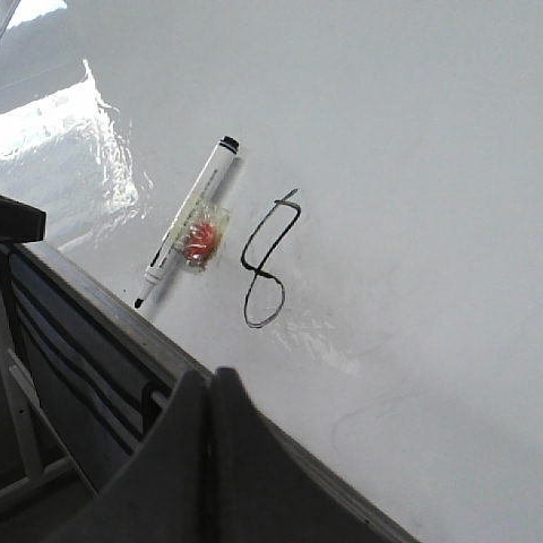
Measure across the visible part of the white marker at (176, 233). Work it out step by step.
Actual size ≈ 14.6 cm
Endpoints: (135, 306), (232, 139)
Apparent size = √((232 − 135)² + (306 − 139)²) = 193 px
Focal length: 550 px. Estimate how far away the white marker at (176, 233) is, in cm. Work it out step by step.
Distance = focal length × actual size / apparent size = 550 × 14.6 / 193 = 41.6 cm
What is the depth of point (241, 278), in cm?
36.6
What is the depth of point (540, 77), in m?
0.276
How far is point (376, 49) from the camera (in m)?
0.351
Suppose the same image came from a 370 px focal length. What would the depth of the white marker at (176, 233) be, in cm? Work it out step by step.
Distance = focal length × actual size / apparent size = 370 × 14.6 / 193 = 28.0 cm
